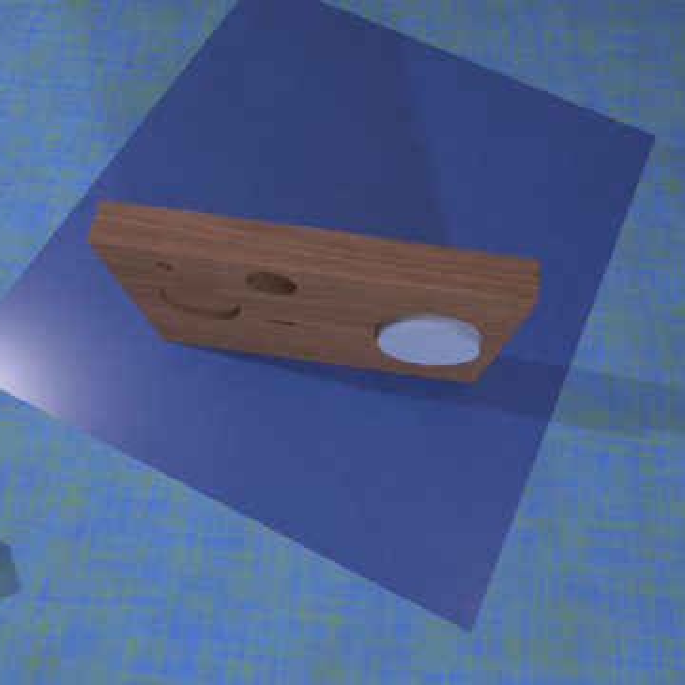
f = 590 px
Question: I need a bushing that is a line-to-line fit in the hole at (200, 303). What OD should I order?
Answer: 4.1 cm

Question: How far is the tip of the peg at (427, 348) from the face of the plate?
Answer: 0.7 cm

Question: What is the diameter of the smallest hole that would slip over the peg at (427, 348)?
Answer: 5.2 cm

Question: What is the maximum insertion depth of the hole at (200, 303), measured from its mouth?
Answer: 0.5 cm

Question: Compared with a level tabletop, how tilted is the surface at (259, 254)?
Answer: 2°

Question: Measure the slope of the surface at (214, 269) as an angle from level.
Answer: 90°

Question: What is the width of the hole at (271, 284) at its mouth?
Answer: 2.4 cm

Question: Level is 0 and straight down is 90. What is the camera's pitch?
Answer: 70°

